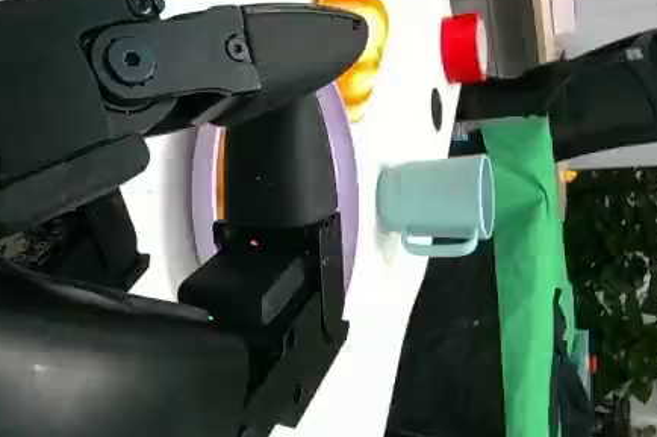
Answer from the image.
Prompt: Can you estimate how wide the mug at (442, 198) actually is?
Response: It measures about 11.1 cm.

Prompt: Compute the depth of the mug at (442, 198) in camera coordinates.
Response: 53.0 cm from the camera.

